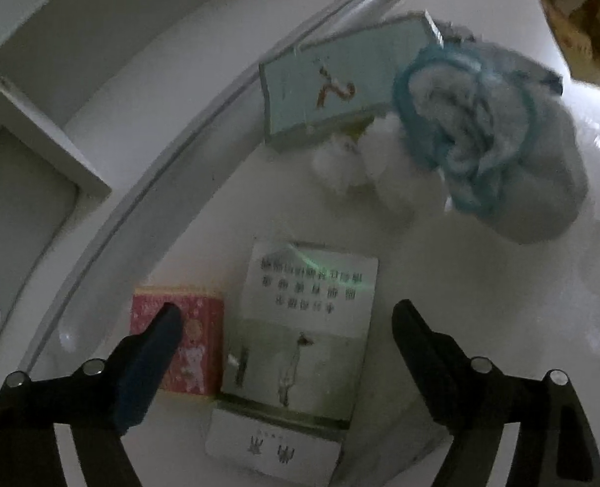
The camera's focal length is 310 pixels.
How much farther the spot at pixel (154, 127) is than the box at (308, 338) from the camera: 5.9 centimeters.
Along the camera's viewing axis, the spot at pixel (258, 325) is 12.5 centimeters out.
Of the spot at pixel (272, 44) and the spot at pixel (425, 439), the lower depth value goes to the spot at pixel (425, 439).
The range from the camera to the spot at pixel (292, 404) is 11.2 centimeters.
